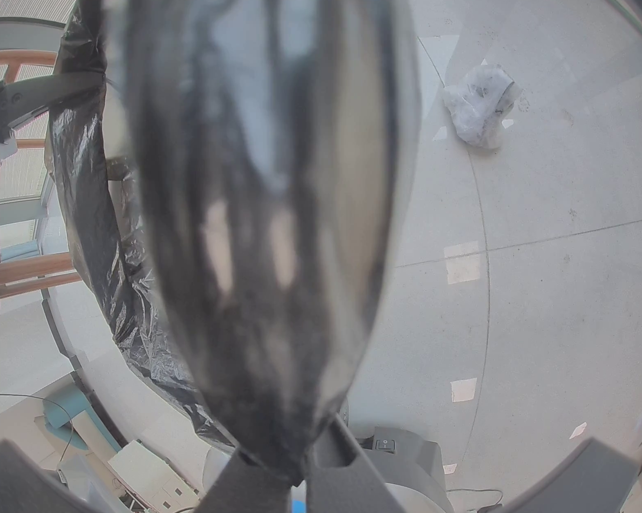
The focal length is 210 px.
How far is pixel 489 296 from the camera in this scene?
30.3 centimetres

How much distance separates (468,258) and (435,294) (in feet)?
0.26

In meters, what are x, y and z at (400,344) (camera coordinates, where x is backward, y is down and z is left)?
(-0.356, 0.157, -0.147)

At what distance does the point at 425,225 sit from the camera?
0.32 meters

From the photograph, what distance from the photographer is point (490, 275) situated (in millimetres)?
299

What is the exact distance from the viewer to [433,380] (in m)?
0.35

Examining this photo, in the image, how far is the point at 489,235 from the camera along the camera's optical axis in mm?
291

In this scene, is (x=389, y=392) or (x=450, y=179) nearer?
(x=450, y=179)

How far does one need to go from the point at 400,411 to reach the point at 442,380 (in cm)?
12.0

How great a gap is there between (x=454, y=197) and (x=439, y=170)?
0.05 meters

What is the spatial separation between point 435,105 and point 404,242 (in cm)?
22.9

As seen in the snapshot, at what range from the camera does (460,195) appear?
0.969ft

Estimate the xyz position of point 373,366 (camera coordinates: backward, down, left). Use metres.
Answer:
(-0.375, 0.212, -0.107)

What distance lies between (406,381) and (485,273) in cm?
24.9

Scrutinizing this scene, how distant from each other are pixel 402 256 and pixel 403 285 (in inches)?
1.92

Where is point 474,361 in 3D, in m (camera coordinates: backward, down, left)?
(-0.321, 0.189, -0.294)

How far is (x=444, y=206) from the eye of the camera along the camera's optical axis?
30.6 centimetres

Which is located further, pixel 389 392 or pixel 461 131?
pixel 389 392

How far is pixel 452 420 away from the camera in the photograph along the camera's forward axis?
346 millimetres

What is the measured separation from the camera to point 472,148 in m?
0.28

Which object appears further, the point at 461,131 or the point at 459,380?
the point at 459,380
